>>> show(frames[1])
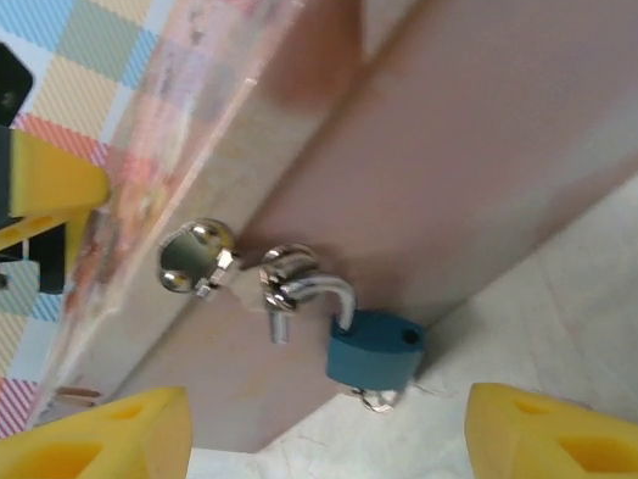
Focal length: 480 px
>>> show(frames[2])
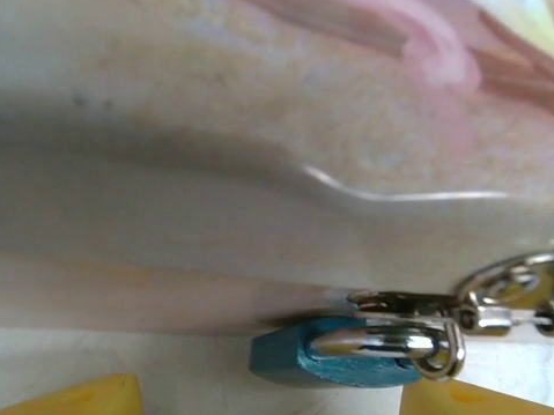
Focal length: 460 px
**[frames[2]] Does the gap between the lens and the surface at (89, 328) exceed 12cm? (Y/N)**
N

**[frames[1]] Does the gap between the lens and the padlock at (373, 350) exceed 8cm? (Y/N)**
Y

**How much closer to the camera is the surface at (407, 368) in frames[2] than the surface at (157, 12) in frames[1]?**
60.9cm

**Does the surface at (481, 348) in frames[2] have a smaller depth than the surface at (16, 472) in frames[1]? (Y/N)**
N

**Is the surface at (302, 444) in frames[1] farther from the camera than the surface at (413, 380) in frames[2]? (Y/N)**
Y

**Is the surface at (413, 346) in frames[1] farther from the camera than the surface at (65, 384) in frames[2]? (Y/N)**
Y

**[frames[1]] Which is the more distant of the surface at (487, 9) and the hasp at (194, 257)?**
the hasp at (194, 257)

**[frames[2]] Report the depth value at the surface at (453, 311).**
about 6.9cm

